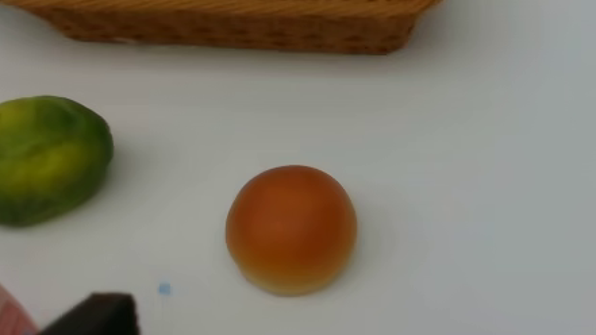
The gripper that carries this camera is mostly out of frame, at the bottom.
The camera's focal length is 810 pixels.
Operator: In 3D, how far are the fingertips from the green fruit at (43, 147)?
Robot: ~34.8 centimetres
